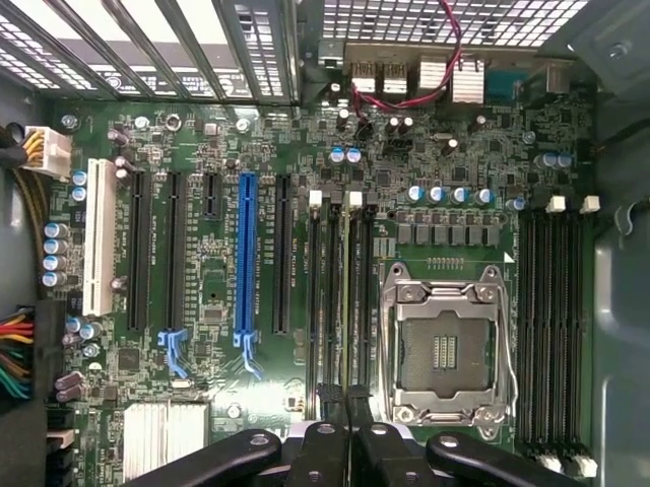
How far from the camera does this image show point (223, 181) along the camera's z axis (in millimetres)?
233

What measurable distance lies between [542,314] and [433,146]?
0.388 ft

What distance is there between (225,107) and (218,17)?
0.288ft

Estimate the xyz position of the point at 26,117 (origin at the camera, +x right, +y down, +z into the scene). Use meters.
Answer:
(-0.165, -0.073, 0.219)

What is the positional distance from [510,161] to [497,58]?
6.0cm

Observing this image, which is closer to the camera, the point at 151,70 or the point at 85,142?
the point at 151,70

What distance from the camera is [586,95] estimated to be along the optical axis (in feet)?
0.794

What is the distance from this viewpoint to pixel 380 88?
228 mm

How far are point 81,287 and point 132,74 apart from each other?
0.122 meters

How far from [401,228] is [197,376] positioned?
14.6 centimetres

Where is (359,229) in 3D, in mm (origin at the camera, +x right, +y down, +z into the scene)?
(20, -11, 233)

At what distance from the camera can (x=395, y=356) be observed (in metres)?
0.231

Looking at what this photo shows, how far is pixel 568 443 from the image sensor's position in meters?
0.231

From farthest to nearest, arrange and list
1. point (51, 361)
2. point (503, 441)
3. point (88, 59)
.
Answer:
1. point (503, 441)
2. point (51, 361)
3. point (88, 59)

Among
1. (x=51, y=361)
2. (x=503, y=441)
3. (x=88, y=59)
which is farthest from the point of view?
(x=503, y=441)

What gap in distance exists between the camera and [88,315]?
218 millimetres

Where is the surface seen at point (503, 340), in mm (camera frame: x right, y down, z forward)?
(105, 54, 234)

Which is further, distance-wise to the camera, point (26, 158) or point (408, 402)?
point (408, 402)

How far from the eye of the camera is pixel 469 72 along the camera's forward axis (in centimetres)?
21.0

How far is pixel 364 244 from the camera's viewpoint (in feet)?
0.764

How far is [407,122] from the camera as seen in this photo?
0.737ft

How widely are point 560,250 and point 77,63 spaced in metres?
0.276

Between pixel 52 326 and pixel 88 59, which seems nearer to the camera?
pixel 88 59
